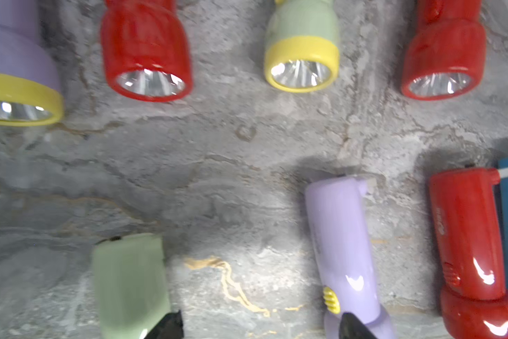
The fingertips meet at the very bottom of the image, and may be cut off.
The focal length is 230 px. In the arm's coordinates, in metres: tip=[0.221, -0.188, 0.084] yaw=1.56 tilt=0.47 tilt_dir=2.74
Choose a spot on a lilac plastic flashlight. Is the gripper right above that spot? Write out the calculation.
Lilac plastic flashlight: at (333, 197)
Where the gripper would land: (241, 265)
Gap right in the picture: about 0.056 m
Gap up in the picture: about 0.047 m
Picture right, in the arm's axes = (cos(yaw), sin(yaw)) = (cos(1.56), sin(1.56)) = (0.011, 1.000)
Picture up, in the arm's axes = (-sin(yaw), cos(yaw)) = (-1.000, 0.011)
Move = gap right * picture right + gap up * picture up = 0.056 * (0.011, 1.000) + 0.047 * (-1.000, 0.011) = (-0.046, 0.057) m
Goal = tip + move = (0.221, -0.188) + (-0.046, 0.057) = (0.175, -0.131) m
Distance to move = sqrt((-0.046)^2 + 0.057^2) = 0.073 m
Lined up (within 0.02 m)? 0.073 >= 0.02, so no
